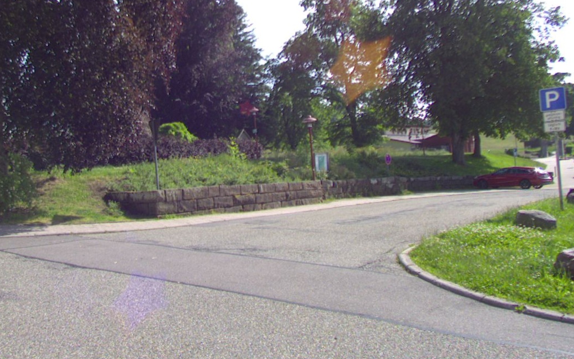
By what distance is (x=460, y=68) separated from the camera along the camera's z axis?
131 ft

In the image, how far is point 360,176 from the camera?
1205 inches

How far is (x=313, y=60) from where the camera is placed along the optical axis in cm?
6882

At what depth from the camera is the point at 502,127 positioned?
165ft

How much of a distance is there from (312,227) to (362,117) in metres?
61.7

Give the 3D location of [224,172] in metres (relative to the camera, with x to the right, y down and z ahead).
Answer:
(-2.31, -0.23, 20.09)

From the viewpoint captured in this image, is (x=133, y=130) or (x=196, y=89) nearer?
(x=133, y=130)

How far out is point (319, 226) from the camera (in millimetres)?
12824

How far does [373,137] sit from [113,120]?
60555 mm

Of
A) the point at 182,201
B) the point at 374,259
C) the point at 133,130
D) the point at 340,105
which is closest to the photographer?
the point at 374,259

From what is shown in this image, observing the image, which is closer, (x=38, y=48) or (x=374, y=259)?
(x=374, y=259)

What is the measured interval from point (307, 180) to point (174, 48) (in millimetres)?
13255

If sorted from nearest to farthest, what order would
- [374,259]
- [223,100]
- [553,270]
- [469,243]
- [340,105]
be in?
[553,270], [374,259], [469,243], [223,100], [340,105]

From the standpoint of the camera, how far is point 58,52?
498 inches

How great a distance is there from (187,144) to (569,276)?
33731 millimetres

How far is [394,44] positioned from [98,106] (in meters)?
29.9

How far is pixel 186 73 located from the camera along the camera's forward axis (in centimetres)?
5760

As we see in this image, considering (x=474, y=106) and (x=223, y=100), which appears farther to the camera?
(x=223, y=100)

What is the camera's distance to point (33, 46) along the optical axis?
12375mm

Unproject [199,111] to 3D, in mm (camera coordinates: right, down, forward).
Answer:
(-8950, -6791, 55651)

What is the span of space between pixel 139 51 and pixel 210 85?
48860 mm

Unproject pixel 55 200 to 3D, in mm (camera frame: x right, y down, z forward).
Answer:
(-6459, 587, 14581)

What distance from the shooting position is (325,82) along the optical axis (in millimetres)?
78942
